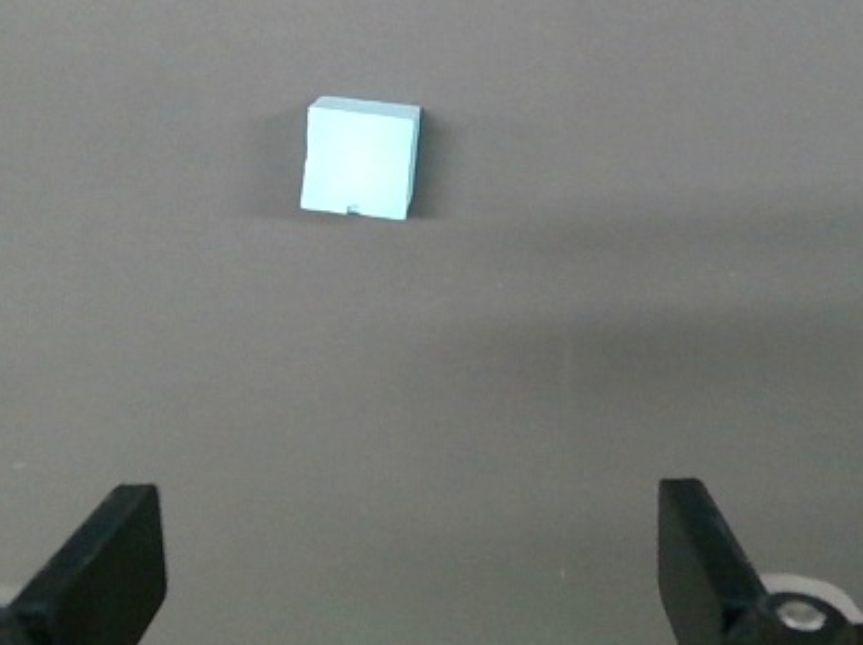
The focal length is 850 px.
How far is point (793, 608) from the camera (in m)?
0.107
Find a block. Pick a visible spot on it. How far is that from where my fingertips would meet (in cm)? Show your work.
Where the fingertips would meet: pixel (414, 537), depth ≈ 16.4 cm
Block: pixel (361, 141), depth ≈ 47.6 cm
Forward = object depth − fingertip depth = 47.6 − 16.4 = 31.2 cm
Right of the fingertips ≈ -4.9 cm
Down from the fingertips ≈ -10.4 cm
Straight-line distance = √(forward² + right² + down²) = √(31.2² + (-4.9)² + (-10.4)²) = 33.3 cm
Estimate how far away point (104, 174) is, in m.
0.543
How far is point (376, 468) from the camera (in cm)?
59.4
